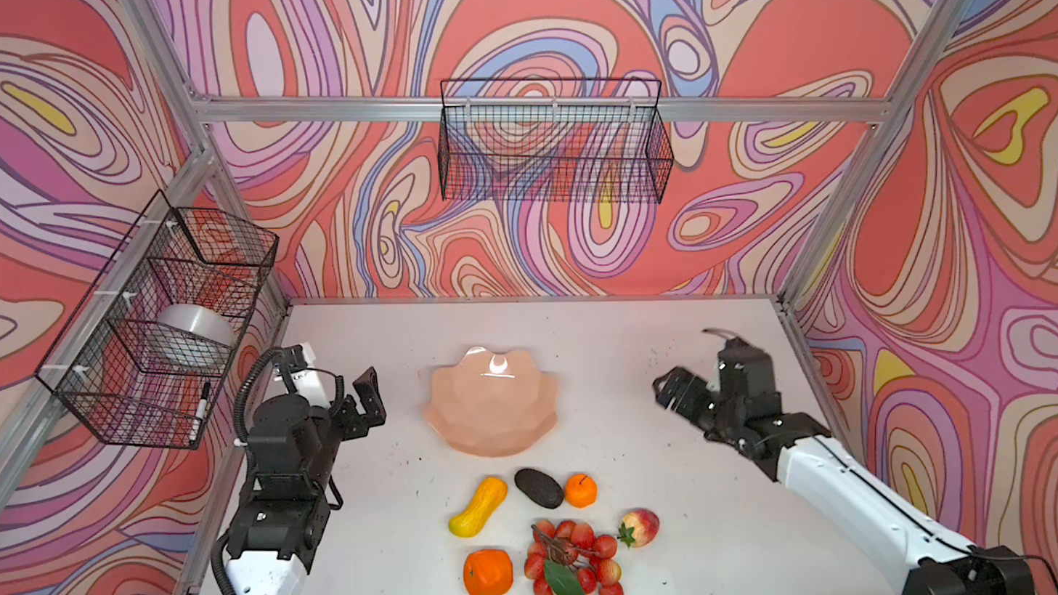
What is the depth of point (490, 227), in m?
1.137
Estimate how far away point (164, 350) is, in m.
0.731
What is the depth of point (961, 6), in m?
0.792
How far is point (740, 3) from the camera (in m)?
0.834
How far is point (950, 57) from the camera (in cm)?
82.9
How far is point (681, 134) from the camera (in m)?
0.994
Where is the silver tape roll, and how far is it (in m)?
(200, 317), 0.762 m
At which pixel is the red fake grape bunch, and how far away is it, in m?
(568, 561), 0.822 m
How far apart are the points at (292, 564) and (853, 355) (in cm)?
105.9
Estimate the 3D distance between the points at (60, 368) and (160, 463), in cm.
27.7
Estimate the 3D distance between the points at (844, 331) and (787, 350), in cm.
11.2
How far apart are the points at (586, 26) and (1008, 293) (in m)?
0.718
